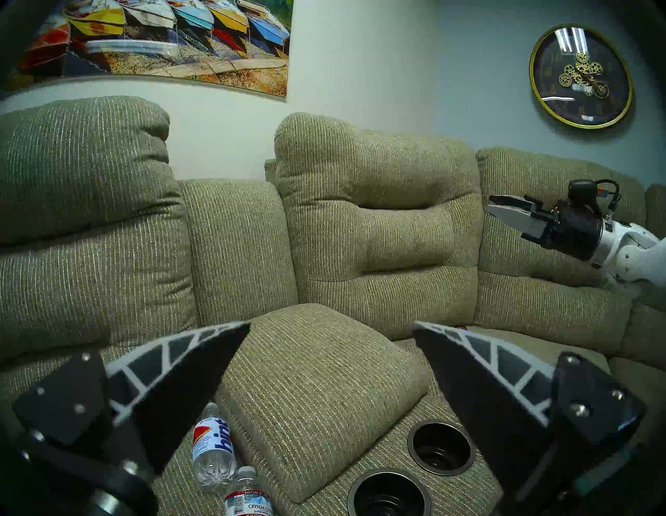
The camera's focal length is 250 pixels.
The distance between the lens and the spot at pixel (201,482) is 0.30 m.
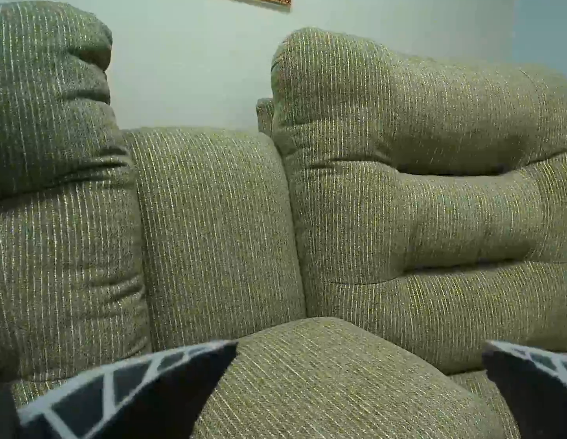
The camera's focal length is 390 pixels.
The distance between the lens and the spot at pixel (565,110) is 0.76 m.
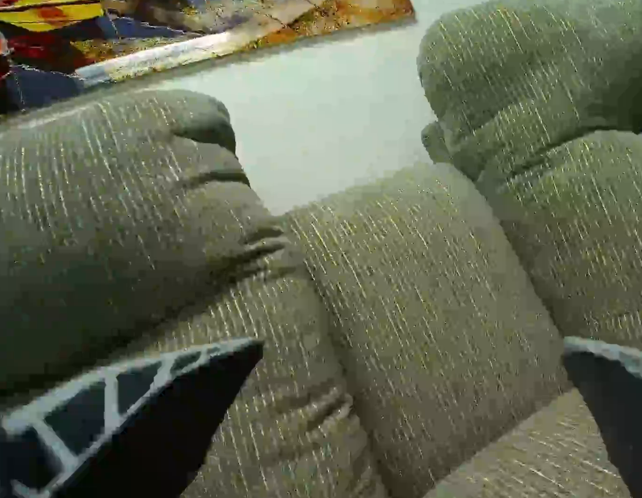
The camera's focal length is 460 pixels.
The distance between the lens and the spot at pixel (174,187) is 0.45 m.
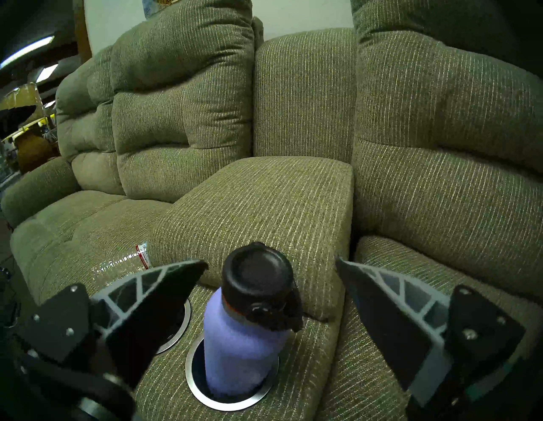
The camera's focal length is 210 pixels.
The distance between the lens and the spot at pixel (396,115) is 0.36 m.
